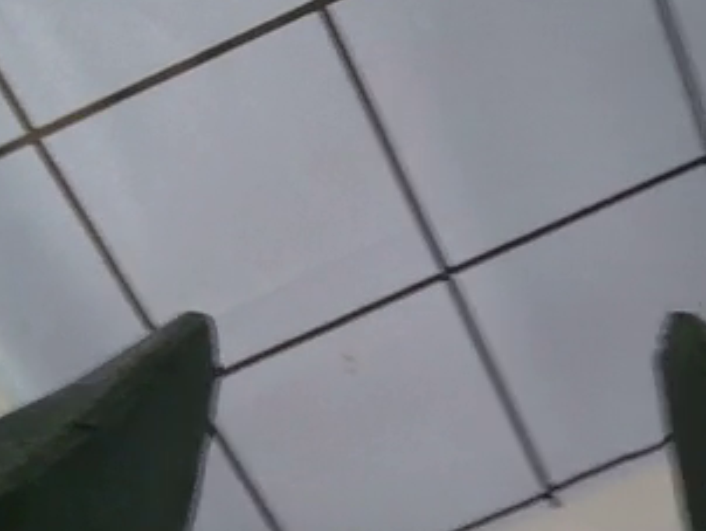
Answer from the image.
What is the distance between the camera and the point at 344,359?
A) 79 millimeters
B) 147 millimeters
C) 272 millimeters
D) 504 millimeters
C)
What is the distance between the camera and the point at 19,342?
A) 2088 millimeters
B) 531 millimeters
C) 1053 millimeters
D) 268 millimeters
D)
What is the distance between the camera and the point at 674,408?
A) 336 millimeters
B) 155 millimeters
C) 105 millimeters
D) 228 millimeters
C)
